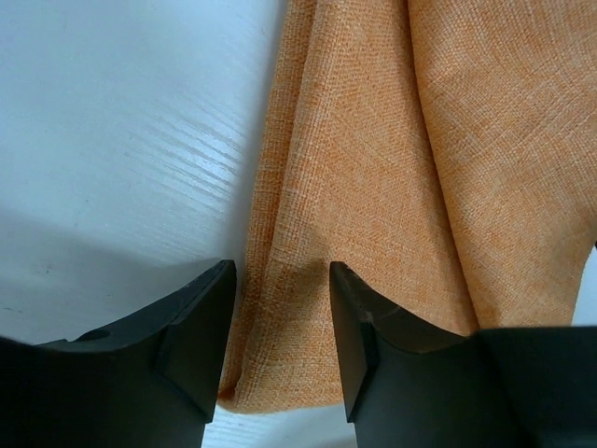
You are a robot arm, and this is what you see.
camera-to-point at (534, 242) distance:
207 millimeters
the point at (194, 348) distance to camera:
89 millimeters
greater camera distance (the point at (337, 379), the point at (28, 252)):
the point at (337, 379)
